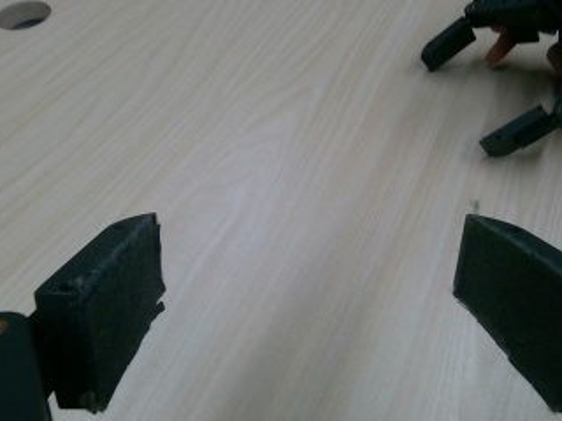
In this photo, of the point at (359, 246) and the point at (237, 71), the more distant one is the point at (237, 71).
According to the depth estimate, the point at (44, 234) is 22.6 centimeters from the camera.
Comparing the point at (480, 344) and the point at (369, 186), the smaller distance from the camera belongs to the point at (480, 344).
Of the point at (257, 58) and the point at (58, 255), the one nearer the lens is the point at (58, 255).
